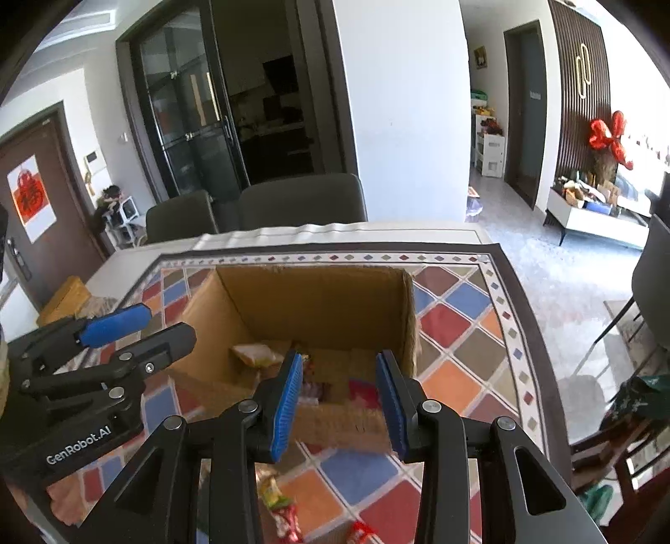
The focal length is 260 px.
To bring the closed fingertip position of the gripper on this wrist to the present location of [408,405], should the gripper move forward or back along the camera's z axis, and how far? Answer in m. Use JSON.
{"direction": "back", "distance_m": 0.050}

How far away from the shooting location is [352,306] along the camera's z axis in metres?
0.289

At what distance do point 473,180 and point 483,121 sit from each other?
0.942m

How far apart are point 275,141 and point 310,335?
3.346 metres

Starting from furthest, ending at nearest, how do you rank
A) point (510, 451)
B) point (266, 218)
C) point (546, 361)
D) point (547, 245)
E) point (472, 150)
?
point (472, 150)
point (547, 245)
point (266, 218)
point (546, 361)
point (510, 451)

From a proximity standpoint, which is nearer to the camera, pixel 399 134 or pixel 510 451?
pixel 510 451

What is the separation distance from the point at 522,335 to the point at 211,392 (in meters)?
0.415

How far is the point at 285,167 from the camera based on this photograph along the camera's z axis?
10.320 feet

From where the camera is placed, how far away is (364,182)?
4.255ft

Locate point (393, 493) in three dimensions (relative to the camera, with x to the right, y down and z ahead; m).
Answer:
(0.059, 0.221, 0.209)

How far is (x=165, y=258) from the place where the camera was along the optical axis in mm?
682

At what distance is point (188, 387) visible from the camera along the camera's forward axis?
0.683 feet

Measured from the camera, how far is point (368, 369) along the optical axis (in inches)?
12.76

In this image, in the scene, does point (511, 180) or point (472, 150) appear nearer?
point (511, 180)

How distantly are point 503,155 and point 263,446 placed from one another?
3700 millimetres

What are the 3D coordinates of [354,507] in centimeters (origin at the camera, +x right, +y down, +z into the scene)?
(1.6, 23.4, 20.2)

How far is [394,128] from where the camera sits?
3.508ft

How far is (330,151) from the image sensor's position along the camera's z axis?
4.557 ft

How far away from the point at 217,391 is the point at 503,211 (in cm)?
268.8

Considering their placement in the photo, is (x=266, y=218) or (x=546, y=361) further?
(x=266, y=218)

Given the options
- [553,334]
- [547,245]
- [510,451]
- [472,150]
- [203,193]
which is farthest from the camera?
[472,150]

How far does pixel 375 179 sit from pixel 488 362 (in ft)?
3.882

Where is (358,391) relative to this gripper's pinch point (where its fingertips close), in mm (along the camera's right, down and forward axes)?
(23, 92, 174)

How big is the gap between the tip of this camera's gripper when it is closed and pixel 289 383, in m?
0.037

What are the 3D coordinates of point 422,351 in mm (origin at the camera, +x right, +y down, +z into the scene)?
(118, 88, 342)

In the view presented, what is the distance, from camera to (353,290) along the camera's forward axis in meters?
0.272

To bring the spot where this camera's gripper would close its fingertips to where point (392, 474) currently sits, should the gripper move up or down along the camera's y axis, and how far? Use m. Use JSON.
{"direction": "down", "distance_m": 0.168}
